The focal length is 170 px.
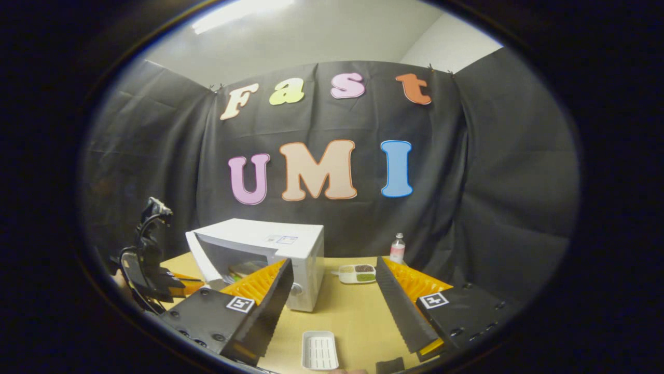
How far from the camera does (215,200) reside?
851mm

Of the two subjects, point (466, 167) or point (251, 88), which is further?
point (251, 88)

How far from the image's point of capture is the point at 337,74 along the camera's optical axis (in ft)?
2.47

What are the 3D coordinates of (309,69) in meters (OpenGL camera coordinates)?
(-0.150, 0.865, -0.769)

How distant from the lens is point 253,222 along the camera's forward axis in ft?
2.12

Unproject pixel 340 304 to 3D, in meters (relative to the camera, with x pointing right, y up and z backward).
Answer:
(0.022, -0.414, -0.417)

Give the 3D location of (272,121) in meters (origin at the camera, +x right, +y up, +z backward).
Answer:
(-0.340, 0.433, -0.799)

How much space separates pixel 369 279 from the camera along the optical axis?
21.48 inches

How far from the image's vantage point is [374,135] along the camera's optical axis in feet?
2.44

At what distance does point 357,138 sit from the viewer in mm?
753

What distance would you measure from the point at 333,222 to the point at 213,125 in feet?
3.55

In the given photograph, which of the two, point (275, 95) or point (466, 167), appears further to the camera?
point (275, 95)

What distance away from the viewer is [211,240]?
1.298ft

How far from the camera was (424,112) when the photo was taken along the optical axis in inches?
27.69

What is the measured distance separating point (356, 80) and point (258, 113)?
608mm

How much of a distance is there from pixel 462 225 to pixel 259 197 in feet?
3.58

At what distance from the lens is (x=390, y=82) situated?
28.13 inches

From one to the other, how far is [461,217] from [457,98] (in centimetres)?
78.3

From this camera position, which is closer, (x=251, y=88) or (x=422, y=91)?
(x=422, y=91)

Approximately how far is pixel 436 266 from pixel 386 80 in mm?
1239

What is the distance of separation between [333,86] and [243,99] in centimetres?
58.8
